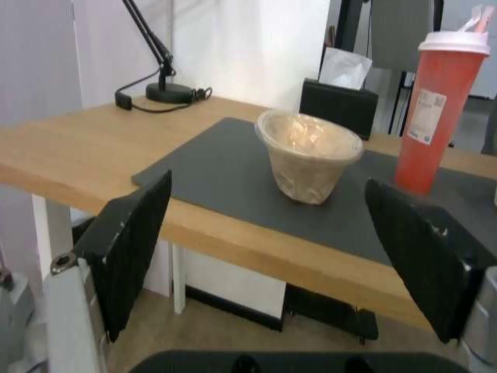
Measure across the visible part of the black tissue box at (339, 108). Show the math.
True size ≈ 19.6 cm
Edges: (300, 100), (374, 116)
Apparent size = √((374 - 300)² + (116 - 100)²) = 76 px
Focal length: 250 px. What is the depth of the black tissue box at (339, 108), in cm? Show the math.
Depth = focal length · true size / apparent size = 250 · 19.6 / 76 = 64.5 cm
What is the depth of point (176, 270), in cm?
113.1
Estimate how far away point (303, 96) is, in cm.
69.2
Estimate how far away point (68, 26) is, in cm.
93.1
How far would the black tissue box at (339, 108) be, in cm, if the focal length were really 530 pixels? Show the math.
Depth = focal length · true size / apparent size = 530 · 19.6 / 76 = 136.7 cm
